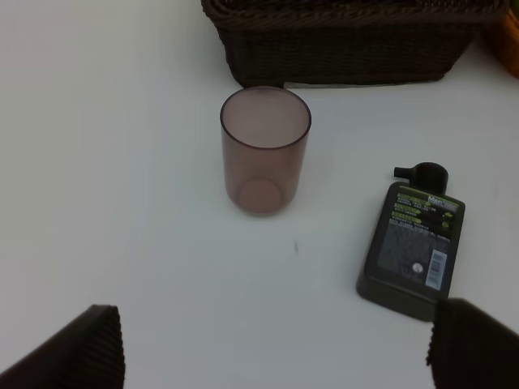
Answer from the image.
> Image-space vertical direction of the dark brown basket at (x=361, y=42) relative to the cup: up or down?
up
> Given the dark brown basket at (x=361, y=42), is the cup left or right of it in the image?
left
